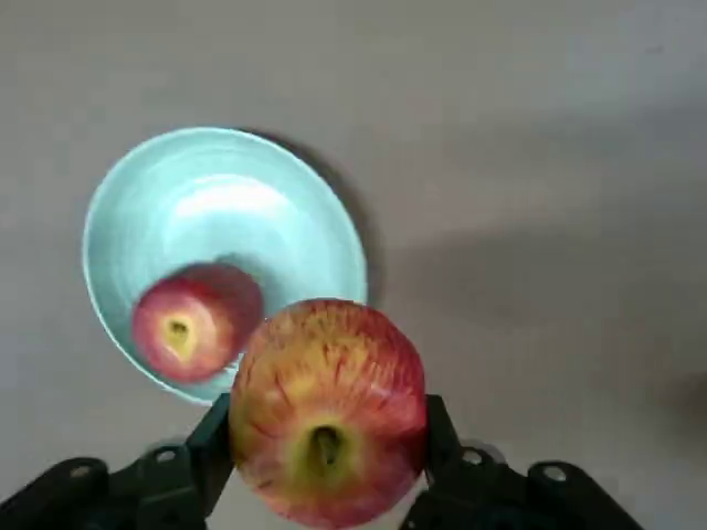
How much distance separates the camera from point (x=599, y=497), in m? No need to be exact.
Approximately 0.09 m.
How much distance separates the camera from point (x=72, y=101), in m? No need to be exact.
Approximately 0.30 m.
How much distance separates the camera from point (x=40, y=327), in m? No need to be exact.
Approximately 0.35 m.
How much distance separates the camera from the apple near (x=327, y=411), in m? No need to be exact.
Approximately 0.12 m.
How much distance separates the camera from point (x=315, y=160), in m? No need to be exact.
Approximately 0.29 m.
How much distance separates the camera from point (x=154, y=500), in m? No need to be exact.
Approximately 0.08 m.
